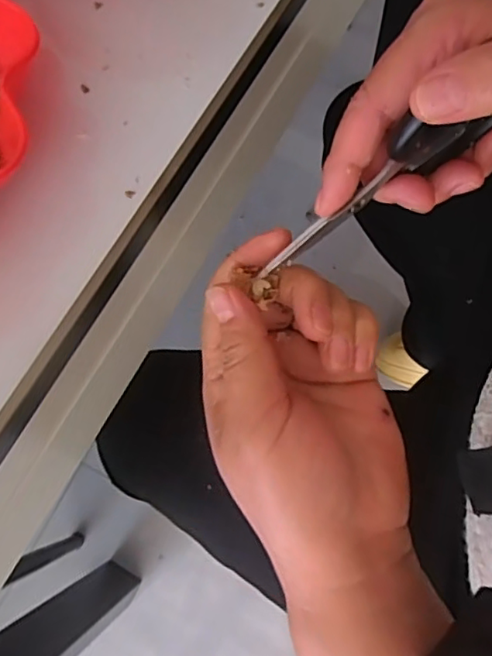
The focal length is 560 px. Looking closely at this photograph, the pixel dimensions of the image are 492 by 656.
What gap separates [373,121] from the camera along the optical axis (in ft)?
0.585

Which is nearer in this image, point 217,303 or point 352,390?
point 217,303

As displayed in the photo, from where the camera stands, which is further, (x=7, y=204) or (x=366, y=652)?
(x=7, y=204)

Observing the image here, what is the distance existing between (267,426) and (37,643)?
2.053 ft

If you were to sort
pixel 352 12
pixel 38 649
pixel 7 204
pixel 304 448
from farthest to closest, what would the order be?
1. pixel 38 649
2. pixel 352 12
3. pixel 7 204
4. pixel 304 448

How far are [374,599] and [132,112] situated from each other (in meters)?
0.205

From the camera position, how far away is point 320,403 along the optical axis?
0.236 metres

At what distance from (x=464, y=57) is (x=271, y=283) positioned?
11.2cm

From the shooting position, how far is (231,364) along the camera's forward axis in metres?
0.208

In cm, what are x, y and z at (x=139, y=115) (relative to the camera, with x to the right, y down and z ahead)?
(-4.5, -9.1, 23.2)

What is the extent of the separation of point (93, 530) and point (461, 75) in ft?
3.055

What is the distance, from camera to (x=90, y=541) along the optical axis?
0.944 meters

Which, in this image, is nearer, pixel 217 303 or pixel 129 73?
pixel 217 303

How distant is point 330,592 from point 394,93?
168 mm

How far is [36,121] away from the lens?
0.230 metres

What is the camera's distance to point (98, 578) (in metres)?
0.829

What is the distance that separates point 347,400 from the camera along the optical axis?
9.31 inches

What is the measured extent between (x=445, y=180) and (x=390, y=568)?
0.142m

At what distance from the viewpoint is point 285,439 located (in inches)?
7.89

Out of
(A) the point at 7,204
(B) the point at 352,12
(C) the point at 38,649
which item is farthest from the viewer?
(C) the point at 38,649

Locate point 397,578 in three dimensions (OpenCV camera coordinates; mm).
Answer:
(55, 86, 217)

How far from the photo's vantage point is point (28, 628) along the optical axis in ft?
2.329

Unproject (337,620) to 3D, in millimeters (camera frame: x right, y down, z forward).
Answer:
(32, 93, 208)
